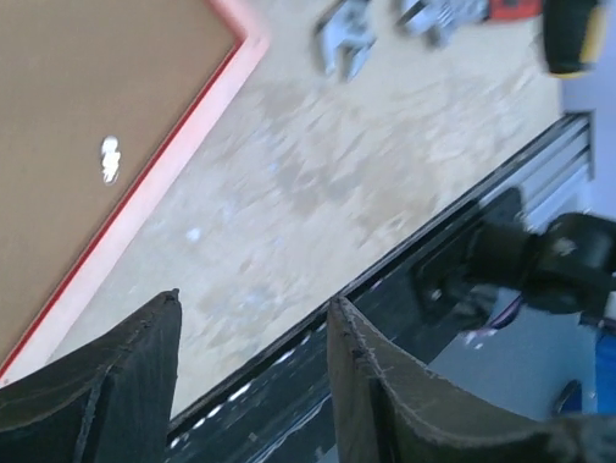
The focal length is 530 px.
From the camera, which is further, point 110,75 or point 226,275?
point 226,275

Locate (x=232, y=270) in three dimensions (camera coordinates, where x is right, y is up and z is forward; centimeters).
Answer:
(-5.3, -2.7, 36.1)

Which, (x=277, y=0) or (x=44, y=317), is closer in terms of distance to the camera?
(x=44, y=317)

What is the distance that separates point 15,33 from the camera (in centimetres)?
23.8

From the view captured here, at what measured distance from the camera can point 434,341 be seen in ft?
1.798

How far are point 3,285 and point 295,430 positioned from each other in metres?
0.263

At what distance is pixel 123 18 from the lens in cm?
27.5

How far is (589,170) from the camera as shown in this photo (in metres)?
0.741

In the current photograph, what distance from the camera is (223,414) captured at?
0.380m

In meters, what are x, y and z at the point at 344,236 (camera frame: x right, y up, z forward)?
(0.029, -0.004, 0.431)

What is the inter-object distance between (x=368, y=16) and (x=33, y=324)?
12.60 inches

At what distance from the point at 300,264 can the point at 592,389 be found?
712 mm

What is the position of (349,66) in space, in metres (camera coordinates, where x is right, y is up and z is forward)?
(0.031, 0.124, 0.394)

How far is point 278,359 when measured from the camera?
40.8 cm

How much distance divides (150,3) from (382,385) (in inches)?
10.56

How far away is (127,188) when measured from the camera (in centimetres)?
28.9

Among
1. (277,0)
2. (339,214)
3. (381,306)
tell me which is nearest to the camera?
(277,0)

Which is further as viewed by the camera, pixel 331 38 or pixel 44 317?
pixel 331 38

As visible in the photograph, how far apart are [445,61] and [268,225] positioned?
0.796 feet

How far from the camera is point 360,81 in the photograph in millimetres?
414

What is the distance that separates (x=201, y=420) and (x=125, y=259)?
137 mm

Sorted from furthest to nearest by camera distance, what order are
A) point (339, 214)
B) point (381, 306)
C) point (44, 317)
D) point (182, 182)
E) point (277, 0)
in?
point (381, 306) > point (339, 214) > point (277, 0) > point (182, 182) > point (44, 317)

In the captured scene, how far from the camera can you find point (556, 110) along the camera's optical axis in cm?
65.2
